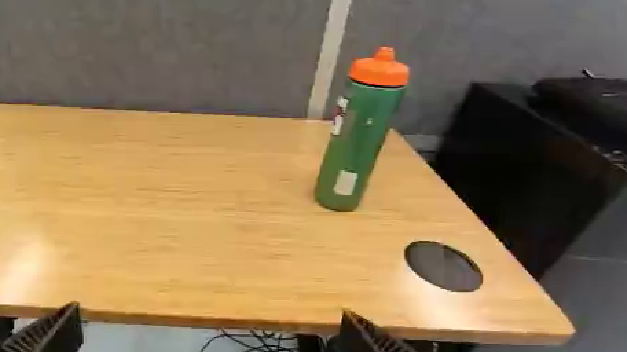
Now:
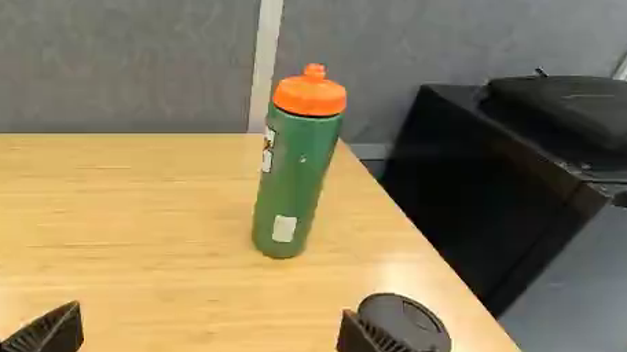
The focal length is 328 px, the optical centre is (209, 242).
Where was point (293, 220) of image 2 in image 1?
[354, 176]
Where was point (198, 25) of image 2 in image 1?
[273, 21]
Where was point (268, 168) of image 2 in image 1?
[338, 131]
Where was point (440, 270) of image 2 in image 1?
[478, 230]
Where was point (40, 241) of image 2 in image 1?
[144, 185]
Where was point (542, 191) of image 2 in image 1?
[577, 173]
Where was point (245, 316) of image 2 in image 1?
[310, 246]
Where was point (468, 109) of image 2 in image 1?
[515, 103]
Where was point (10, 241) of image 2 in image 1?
[120, 184]
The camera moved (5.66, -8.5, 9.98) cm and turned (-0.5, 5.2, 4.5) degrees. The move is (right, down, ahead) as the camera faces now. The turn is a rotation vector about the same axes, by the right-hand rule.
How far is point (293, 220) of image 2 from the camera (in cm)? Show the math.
In image 1: (354, 176)
Lens distortion: small
Corrected for the turn = (354, 176) rotated by (0.5, -5.2, -4.5) degrees = (314, 166)
Shift in y = 166 − 220 = -54 px
Pixels from centre = 166 − 242 = -76 px
Depth = (focal length × move down − pixels from centre × move ahead) / shift = (328 × (-8.5) − (-76) × 9.98) / (-54) = (-2788 − (-758.48)) / (-54) = -2029.52 / (-54) = 37.6 cm
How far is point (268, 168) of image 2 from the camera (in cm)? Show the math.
In image 1: (338, 131)
Lens distortion: small
Corrected for the turn = (338, 131) rotated by (0.5, -5.2, -4.5) degrees = (296, 123)
Shift in y = 123 − 168 = -45 px
Pixels from centre = 123 − 242 = -119 px
Depth = (focal length × move down − pixels from centre × move ahead) / shift = (328 × (-8.5) − (-119) × 9.98) / (-45) = (-2788 − (-1187.62)) / (-45) = -1600.38 / (-45) = 35.6 cm
